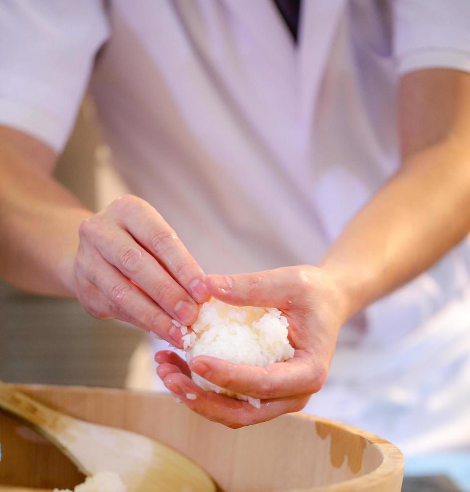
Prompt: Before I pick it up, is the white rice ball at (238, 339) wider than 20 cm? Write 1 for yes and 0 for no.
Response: 0

